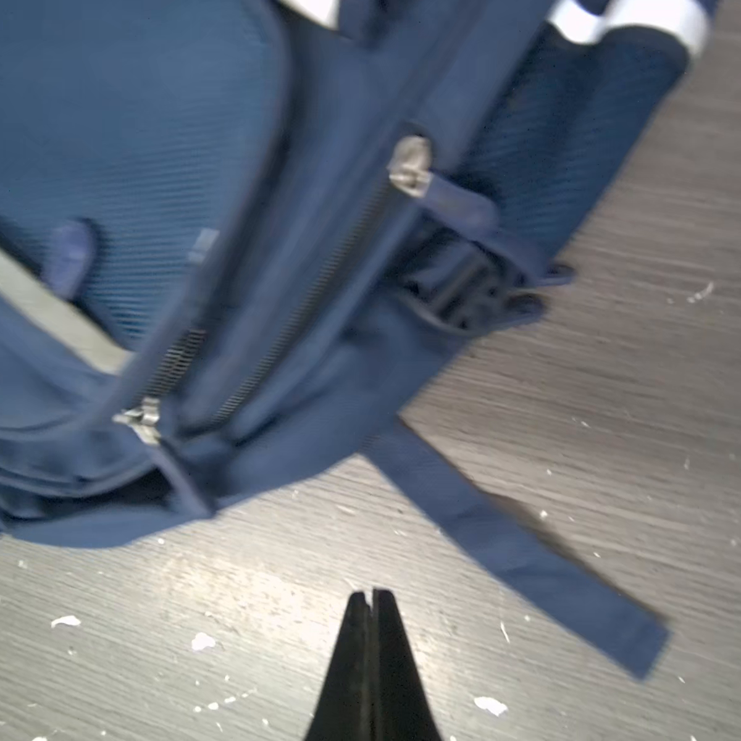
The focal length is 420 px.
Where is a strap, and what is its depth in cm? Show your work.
Location: (585, 606)
Edge pixels: (494, 575), (528, 531)
Span in pixels = sqrt((528 - 494)^2 + (575 - 531)^2) = 56 px
Real span: about 2.3 cm
Depth = focal length * real span / span in pixels = 420 * 2.3 / 56 = 17.2 cm
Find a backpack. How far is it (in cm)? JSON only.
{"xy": [170, 227], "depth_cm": 12.1}
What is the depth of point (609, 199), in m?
0.181
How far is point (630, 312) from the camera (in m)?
0.177
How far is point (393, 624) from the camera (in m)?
0.080
